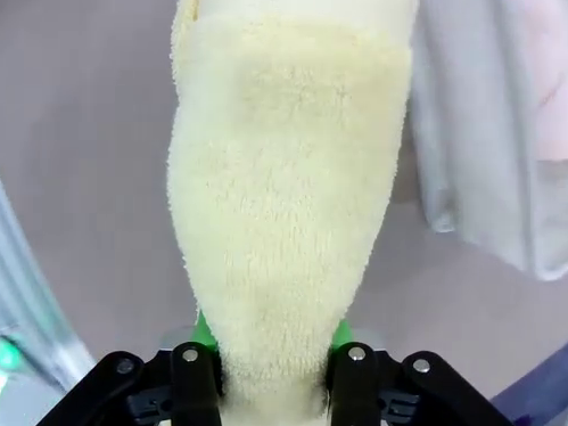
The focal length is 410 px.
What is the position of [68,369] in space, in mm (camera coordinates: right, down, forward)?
(-280, 206, 461)

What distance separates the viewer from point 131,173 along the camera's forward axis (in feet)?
0.90

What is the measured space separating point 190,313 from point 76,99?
0.609ft

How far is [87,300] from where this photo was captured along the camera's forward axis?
294mm

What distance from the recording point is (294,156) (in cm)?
10.2

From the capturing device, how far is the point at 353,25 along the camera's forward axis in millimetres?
97

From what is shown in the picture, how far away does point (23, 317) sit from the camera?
42.7 centimetres

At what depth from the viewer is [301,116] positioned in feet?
0.33

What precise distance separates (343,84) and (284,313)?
6.2 cm

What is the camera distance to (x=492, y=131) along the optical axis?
23.5 cm

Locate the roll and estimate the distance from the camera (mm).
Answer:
(290,183), 103 mm

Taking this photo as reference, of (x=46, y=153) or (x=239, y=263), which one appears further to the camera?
(x=46, y=153)

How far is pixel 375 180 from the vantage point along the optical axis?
112 millimetres

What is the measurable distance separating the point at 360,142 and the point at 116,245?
236 millimetres

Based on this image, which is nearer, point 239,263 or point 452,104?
point 239,263

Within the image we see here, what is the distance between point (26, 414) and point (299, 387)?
48.6cm

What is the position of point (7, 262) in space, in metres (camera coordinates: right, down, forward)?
(-0.324, 0.060, 0.406)

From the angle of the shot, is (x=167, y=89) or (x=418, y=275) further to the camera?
(x=418, y=275)
